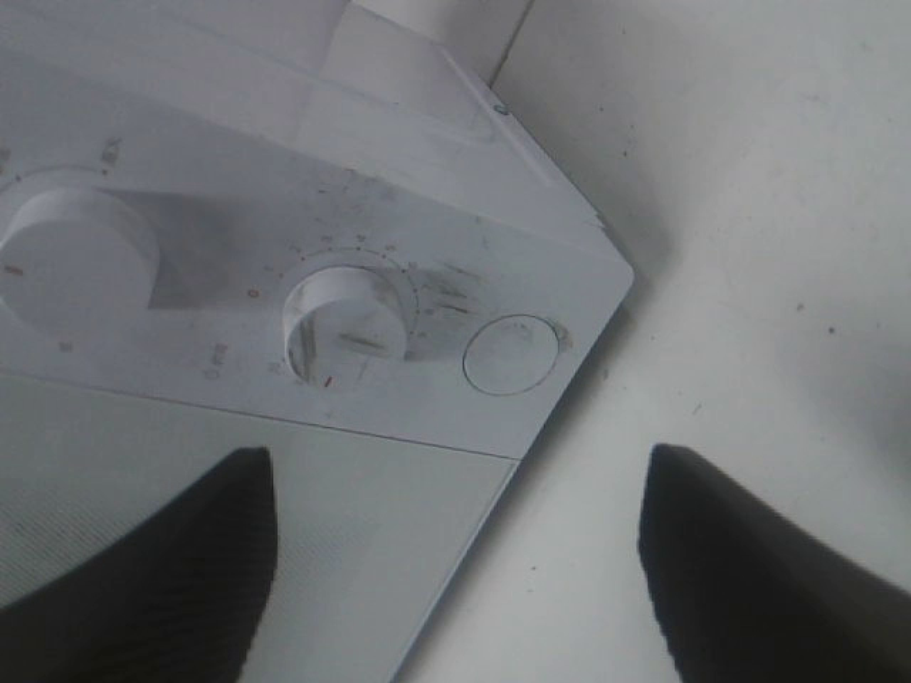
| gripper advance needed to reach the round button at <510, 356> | 128 millimetres |
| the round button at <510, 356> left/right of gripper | right |
